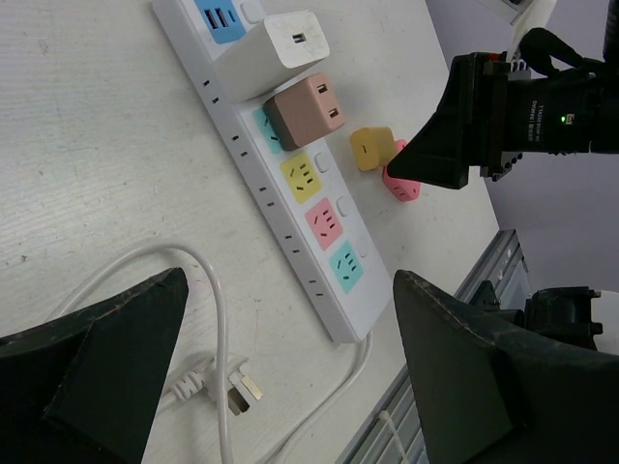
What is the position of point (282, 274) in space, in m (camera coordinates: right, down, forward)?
(-0.016, 0.031, 0.308)

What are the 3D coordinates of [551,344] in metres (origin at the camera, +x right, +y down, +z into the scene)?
(0.050, 0.022, 0.075)

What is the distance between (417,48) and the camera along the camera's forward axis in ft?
1.86

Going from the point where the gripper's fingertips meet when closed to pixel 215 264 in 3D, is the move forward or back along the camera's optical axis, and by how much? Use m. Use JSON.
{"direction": "forward", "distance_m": 0.115}

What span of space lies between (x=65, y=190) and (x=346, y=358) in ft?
0.84

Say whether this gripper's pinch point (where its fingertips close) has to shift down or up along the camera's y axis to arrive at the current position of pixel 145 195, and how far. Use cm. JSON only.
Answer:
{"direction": "up", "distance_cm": 4.2}

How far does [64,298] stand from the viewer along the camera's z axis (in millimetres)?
198

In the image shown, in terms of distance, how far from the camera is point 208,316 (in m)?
0.26

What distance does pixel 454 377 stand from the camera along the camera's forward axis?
90 mm

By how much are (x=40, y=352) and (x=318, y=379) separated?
27.3 cm

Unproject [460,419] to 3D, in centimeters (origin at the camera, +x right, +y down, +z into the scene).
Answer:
(3.6, 4.2, 8.7)

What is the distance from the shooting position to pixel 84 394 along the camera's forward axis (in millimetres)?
82

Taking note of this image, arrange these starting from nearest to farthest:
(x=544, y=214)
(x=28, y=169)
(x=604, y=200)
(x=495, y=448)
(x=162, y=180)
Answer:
(x=495, y=448) < (x=28, y=169) < (x=162, y=180) < (x=604, y=200) < (x=544, y=214)

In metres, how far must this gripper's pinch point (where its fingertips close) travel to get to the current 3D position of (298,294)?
0.17

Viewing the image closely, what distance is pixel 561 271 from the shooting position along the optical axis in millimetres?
712

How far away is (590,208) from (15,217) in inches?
30.84

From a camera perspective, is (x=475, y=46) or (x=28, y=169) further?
(x=475, y=46)

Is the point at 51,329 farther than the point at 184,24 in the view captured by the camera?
No

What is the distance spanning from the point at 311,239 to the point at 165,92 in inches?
5.79

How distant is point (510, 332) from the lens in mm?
84

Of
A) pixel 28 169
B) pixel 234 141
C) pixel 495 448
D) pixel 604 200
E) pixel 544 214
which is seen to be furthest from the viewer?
pixel 544 214

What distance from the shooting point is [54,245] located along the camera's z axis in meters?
0.20

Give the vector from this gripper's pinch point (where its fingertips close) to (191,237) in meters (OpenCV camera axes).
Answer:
(-0.070, -0.016, 0.106)

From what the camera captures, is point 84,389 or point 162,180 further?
point 162,180

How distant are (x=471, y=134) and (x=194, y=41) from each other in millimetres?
215

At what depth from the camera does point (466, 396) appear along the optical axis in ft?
0.27

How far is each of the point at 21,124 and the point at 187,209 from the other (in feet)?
0.33
